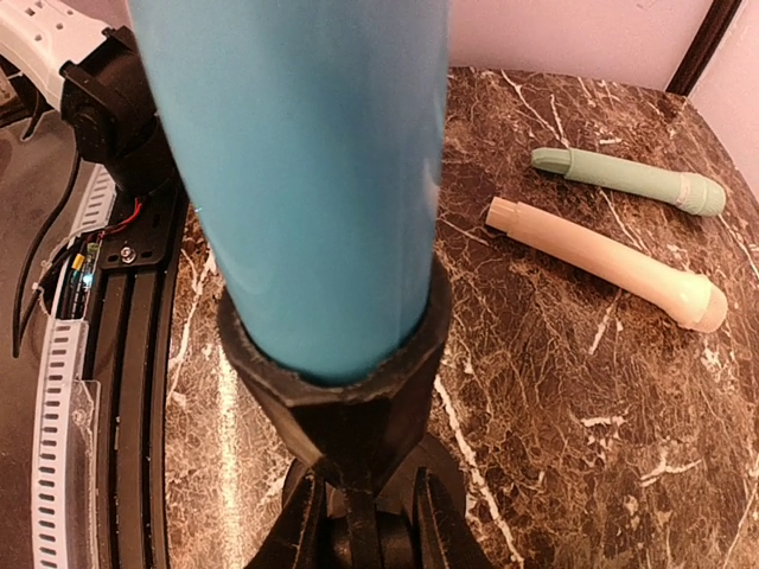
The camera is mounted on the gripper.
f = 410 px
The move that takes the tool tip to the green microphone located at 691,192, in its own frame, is 332 millimeters right, 36 millimeters up and 269 millimeters forward.
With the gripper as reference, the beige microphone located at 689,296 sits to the right.
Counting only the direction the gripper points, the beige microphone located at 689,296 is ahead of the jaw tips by 170 millimeters.
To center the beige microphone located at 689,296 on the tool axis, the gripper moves 261 millimeters right and 34 millimeters down.
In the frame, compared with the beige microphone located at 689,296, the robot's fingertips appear lower.
